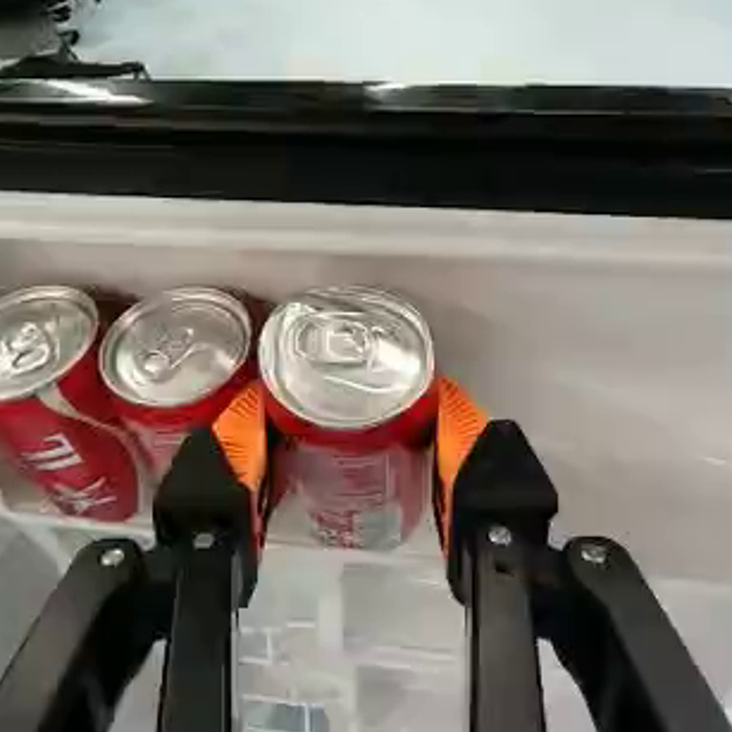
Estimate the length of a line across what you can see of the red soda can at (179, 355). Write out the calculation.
True size ≈ 5.8 cm
Opposite edges: (121, 419), (234, 296)
Size in the image = √((234 - 121)² + (419 - 296)²) = 167 px
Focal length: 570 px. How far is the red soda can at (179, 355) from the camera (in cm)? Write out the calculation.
Depth = focal length × true size / size in the image = 570 × 5.8 / 167 = 19.8 cm
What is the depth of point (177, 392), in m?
0.193
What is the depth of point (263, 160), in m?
0.175
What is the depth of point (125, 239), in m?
0.194
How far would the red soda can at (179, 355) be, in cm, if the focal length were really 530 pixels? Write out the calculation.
Depth = focal length × true size / size in the image = 530 × 5.8 / 167 = 18.4 cm
